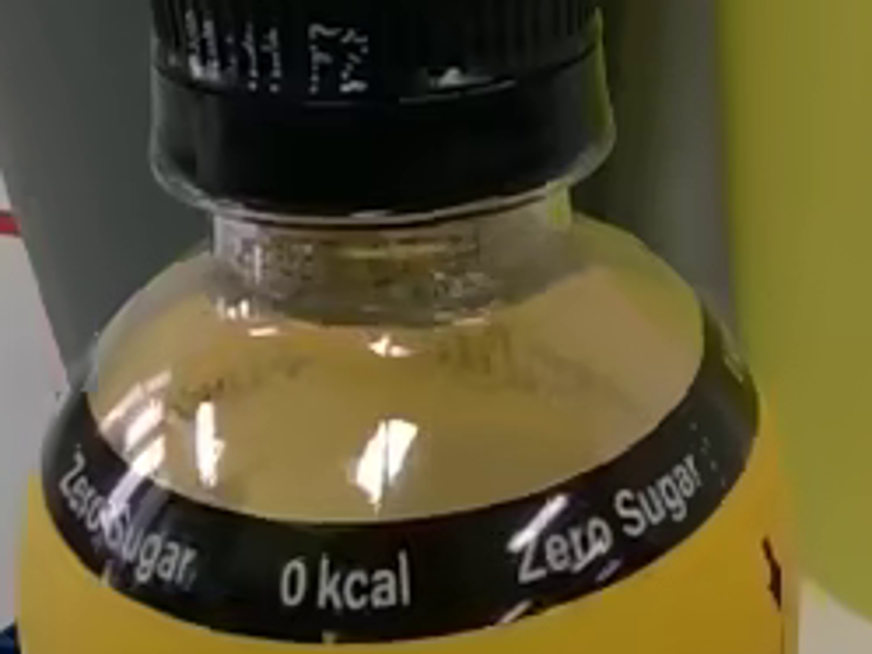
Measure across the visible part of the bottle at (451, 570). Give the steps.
Physical size ≈ 5.5 cm
Edge pixels: (22, 570), (786, 570)
Apparent size = 786 - 22 = 764 px
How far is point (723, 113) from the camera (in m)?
0.320
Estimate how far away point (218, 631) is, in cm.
8.7
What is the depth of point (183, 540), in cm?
8.9
